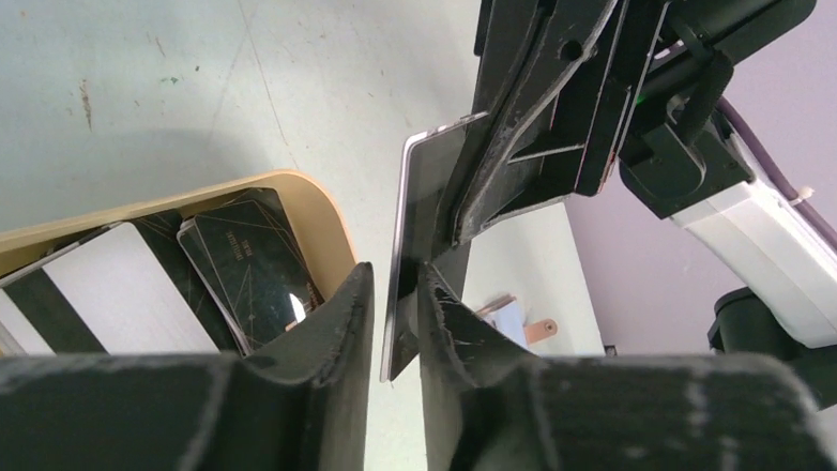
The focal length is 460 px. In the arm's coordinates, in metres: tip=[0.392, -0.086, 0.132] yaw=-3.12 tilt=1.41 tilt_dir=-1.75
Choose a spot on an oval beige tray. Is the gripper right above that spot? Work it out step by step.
Oval beige tray: at (1, 261)
Spot straight below the gripper: (208, 315)
Gap right in the image ≈ -0.077 m
Gap up in the image ≈ 0.006 m
Image right, in the arm's axes = (cos(yaw), sin(yaw)) = (cos(-3.12), sin(-3.12)) = (-1.000, -0.022)
Image up, in the arm's axes = (-sin(yaw), cos(yaw)) = (0.022, -1.000)
Move = gap right · image right + gap up · image up = -0.077 · (-1.000, -0.022) + 0.006 · (0.022, -1.000) = (0.077, -0.004) m
Target = tip + move = (0.392, -0.086) + (0.077, -0.004) = (0.469, -0.090) m
Length of the move = √(0.077² + (-0.004)²) = 0.077 m
Lined up (within 0.02 m)? 0.077 ≥ 0.02, so no
